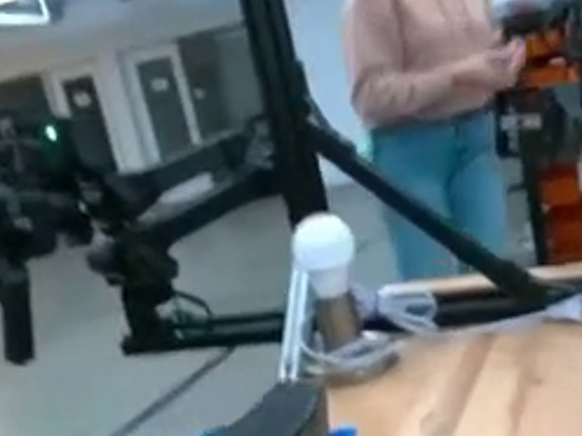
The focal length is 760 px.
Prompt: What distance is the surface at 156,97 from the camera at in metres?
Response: 5.25 metres

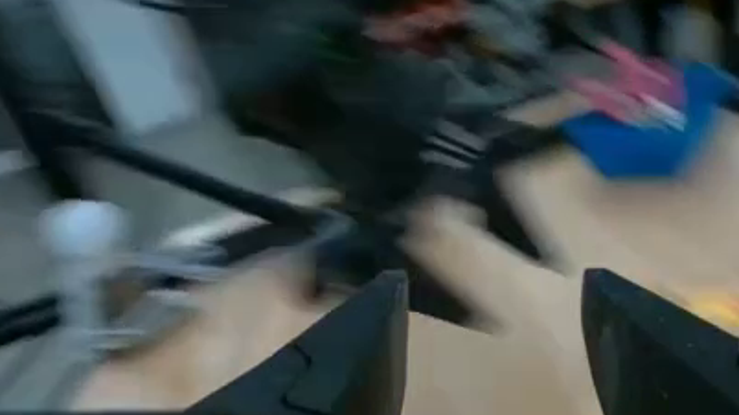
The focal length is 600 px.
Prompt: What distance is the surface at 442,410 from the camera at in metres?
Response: 0.40 metres

